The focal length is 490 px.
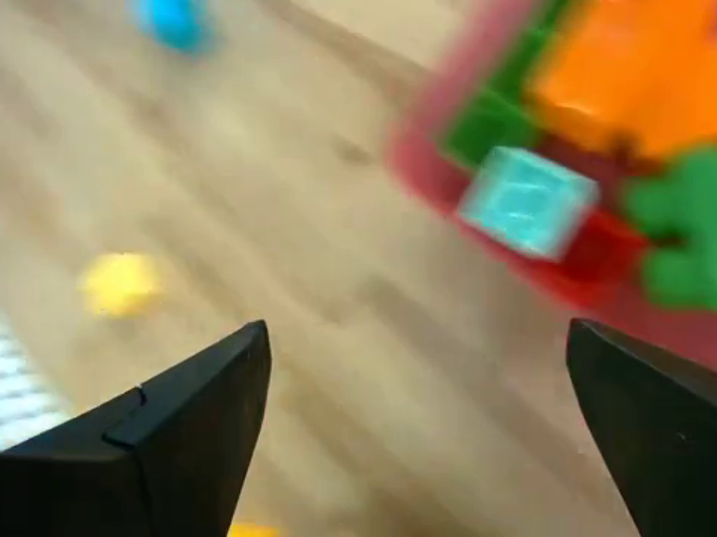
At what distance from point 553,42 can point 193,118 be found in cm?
22.8

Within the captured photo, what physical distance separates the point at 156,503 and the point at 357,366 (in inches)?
8.18

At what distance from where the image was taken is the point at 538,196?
6.82 inches

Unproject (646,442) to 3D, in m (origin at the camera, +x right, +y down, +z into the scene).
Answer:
(0.048, 0.029, 0.078)

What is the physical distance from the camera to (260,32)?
0.301 m

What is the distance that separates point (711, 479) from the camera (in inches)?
2.53

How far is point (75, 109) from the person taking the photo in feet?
1.205

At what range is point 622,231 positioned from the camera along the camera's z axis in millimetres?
189

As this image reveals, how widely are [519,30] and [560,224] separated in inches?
3.37

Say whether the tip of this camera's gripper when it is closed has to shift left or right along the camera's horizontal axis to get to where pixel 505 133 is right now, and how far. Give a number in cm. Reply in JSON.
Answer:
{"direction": "right", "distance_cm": 4.4}

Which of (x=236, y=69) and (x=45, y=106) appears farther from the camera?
(x=45, y=106)

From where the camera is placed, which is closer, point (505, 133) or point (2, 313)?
point (505, 133)

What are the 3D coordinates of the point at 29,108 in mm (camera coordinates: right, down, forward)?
(-256, -125, 389)

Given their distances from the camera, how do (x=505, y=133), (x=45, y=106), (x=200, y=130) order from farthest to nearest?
(x=45, y=106), (x=200, y=130), (x=505, y=133)

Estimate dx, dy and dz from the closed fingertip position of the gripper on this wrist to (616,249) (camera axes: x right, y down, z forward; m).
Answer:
(0.089, -0.026, 0.083)

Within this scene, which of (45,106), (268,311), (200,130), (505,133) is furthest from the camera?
(45,106)

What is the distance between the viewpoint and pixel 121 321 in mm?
341

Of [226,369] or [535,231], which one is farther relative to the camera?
[535,231]

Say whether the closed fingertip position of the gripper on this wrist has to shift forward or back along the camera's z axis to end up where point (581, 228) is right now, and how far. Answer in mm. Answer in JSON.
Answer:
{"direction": "forward", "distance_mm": 89}

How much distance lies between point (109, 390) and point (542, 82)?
331 mm

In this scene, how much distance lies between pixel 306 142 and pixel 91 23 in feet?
0.696

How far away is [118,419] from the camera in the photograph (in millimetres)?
66

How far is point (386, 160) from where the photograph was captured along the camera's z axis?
0.264m

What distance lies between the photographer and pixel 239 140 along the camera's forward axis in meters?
0.305

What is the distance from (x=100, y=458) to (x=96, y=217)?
34.2 cm

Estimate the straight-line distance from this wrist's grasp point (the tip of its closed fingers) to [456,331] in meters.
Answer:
0.142

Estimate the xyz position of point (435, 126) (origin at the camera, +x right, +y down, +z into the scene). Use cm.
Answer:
(4.1, -7.5, 25.3)
